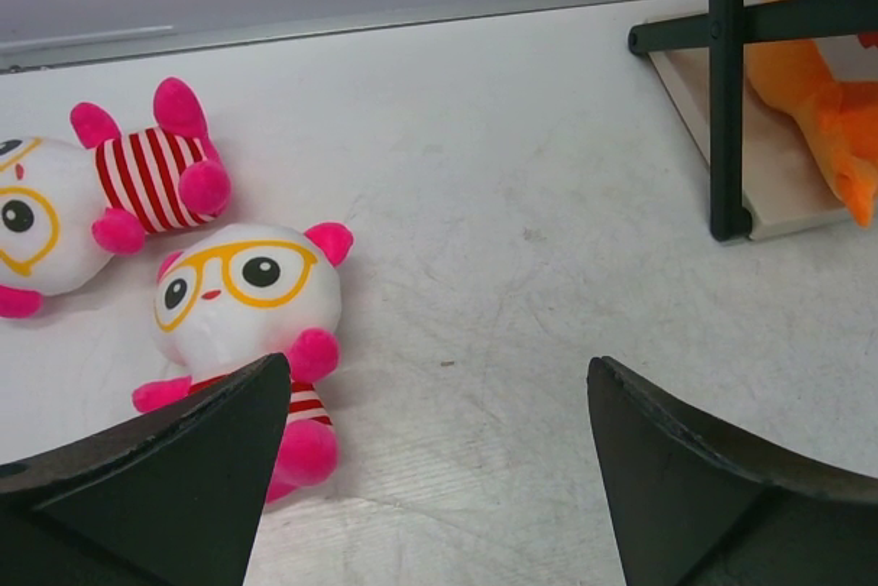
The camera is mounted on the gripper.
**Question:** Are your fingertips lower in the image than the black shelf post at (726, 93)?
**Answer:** yes

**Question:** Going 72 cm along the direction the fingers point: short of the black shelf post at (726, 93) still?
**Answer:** no

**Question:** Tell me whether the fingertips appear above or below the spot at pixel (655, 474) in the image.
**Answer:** above

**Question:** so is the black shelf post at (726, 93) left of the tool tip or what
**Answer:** no

